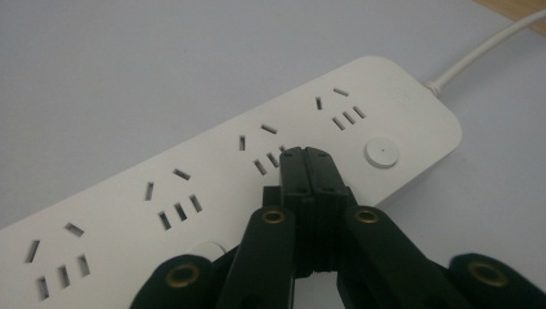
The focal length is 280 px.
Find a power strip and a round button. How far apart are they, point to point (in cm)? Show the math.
Power strip: pixel (171, 209), depth ≈ 10.6 cm
Round button: pixel (381, 152), depth ≈ 11.9 cm
Difference in the image plane ≈ 8.7 cm
Depth difference = 11.9 - 10.6 = 1.3 cm
Straight-line distance = sqrt(difference in the image plane^2 + depth difference^2) = sqrt(8.7^2 + 1.3^2) = 8.8 cm
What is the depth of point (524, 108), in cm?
17.6
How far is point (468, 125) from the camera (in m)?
0.168
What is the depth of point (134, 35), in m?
0.197
